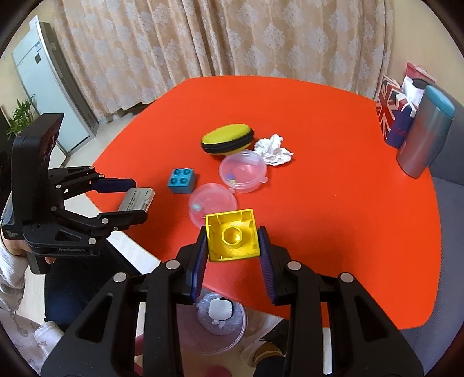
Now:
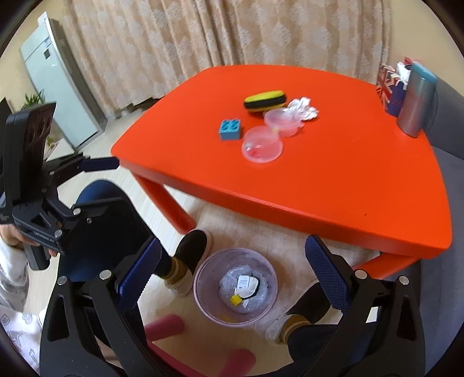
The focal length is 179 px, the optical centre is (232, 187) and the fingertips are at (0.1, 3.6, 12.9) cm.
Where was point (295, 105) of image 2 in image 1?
[262, 148]
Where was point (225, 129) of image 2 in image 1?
[174, 182]
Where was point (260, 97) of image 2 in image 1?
[220, 137]
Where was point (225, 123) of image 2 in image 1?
[176, 173]
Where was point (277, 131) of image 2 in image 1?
[234, 187]
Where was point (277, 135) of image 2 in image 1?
[232, 193]
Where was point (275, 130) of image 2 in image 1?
[231, 186]
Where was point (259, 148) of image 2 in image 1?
[207, 211]
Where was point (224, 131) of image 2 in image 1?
[172, 185]
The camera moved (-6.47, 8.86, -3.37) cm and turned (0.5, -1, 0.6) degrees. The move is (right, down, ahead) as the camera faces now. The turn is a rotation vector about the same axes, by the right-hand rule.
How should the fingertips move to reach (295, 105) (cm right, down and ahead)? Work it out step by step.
Same point in image 1: (262, 148)
Lens distortion: too large to triangulate
Estimated depth ≈ 27.5 cm
Right of the camera ≈ 11.1 cm
Down from the camera ≈ -14.4 cm
From the fingertips = (right, down, depth) - fingertips = (11.1, -14.4, 27.5) - (0.1, 3.6, 12.9) = (11.0, -18.0, 14.6) cm
Would the fingertips close on that exact spot? no
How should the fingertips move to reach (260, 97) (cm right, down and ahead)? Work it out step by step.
Same point in image 1: (220, 137)
Lens distortion: too large to triangulate
Estimated depth ≈ 27.8 cm
Right of the camera ≈ 5.0 cm
Down from the camera ≈ -15.6 cm
From the fingertips = (right, down, depth) - fingertips = (5.0, -15.6, 27.8) - (0.1, 3.6, 12.9) = (4.9, -19.2, 14.9) cm
Would the fingertips close on that exact spot? no
